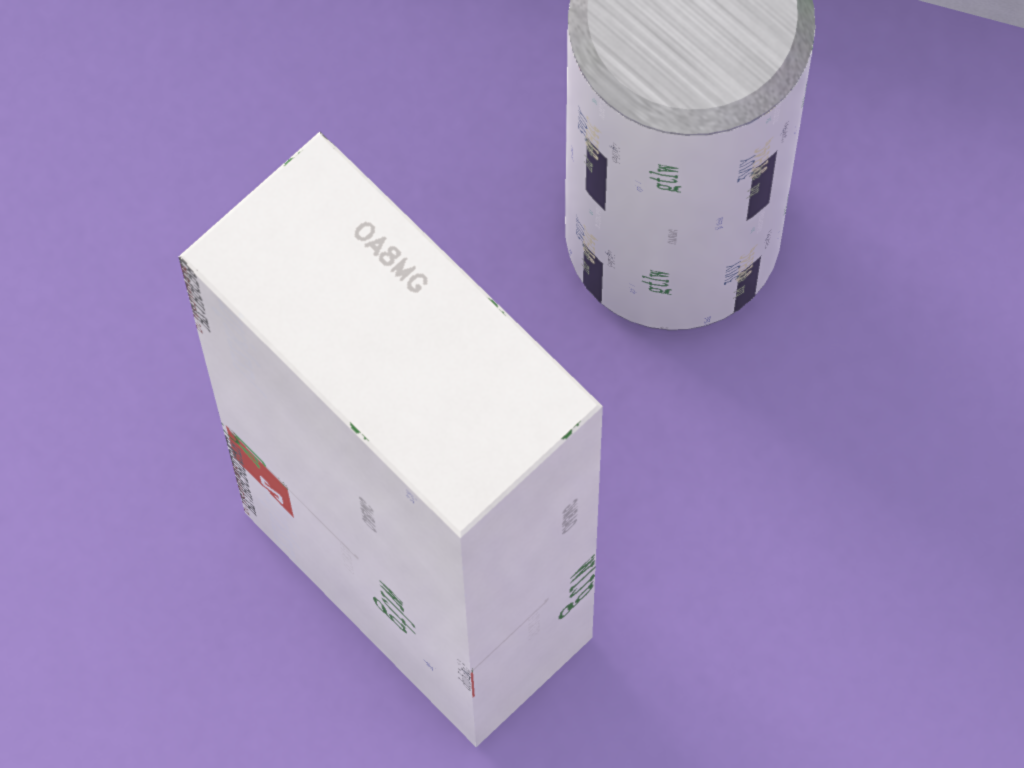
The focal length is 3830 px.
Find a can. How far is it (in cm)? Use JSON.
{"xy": [681, 150], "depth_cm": 82.2}
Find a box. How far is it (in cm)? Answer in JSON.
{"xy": [401, 436], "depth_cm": 74.2}
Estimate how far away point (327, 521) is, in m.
0.840
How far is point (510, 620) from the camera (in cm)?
82.7
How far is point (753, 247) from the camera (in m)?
0.896
